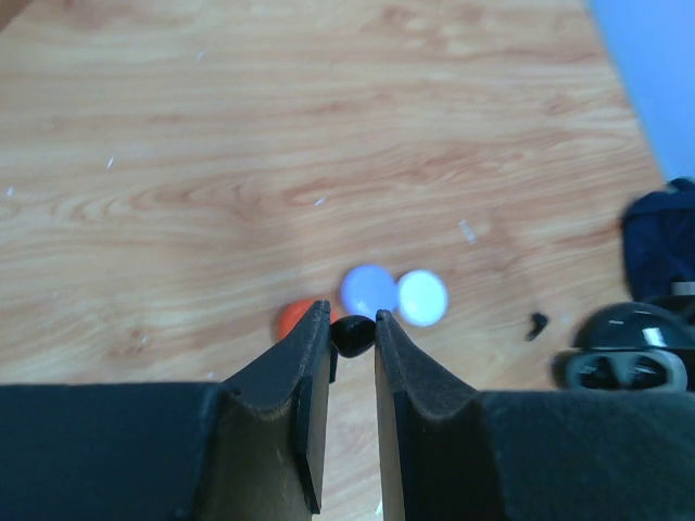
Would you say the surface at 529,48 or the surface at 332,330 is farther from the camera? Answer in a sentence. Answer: Between the surface at 529,48 and the surface at 332,330, the more distant from the lens is the surface at 529,48.
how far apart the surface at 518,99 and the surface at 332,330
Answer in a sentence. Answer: The distance from the surface at 518,99 to the surface at 332,330 is 485 millimeters.
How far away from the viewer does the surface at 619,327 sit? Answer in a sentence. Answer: The surface at 619,327 has a depth from the camera of 163 millimeters.
